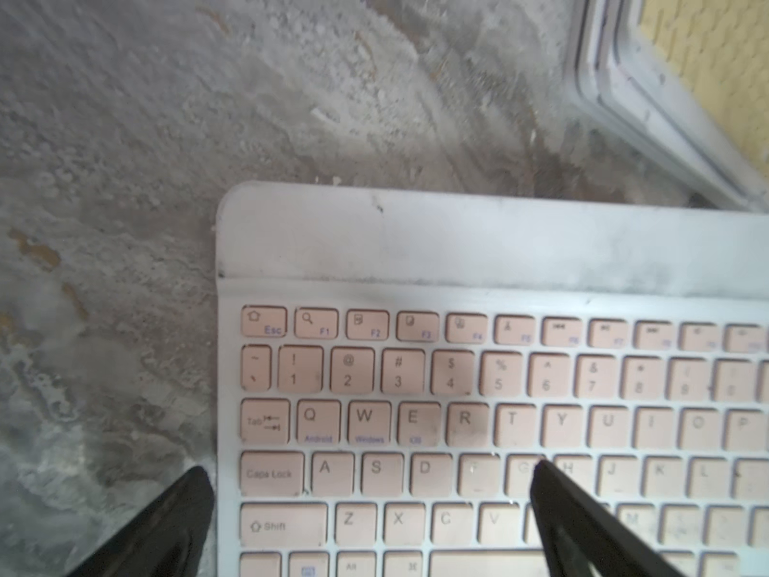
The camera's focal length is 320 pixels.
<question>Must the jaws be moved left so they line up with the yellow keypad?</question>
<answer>no</answer>
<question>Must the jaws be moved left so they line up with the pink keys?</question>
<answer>no</answer>
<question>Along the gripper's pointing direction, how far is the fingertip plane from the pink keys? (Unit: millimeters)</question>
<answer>16 millimeters</answer>
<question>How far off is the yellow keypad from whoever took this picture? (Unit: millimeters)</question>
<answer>180 millimeters</answer>
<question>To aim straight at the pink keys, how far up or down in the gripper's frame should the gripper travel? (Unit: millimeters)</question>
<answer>up 5 millimeters</answer>
